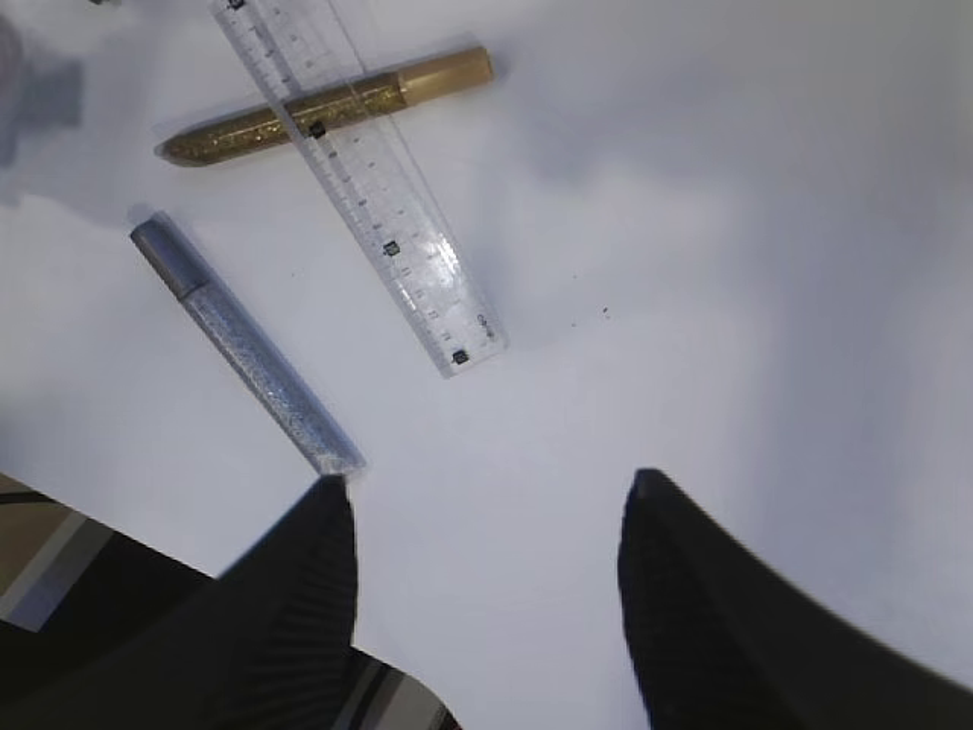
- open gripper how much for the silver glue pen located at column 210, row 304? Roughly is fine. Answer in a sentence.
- A grasp on the silver glue pen located at column 210, row 304 requires a jaw opening of about 0.02 meters.
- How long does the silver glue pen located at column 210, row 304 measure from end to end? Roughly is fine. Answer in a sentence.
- In the real world, the longest dimension of the silver glue pen located at column 210, row 304 is about 0.13 meters.
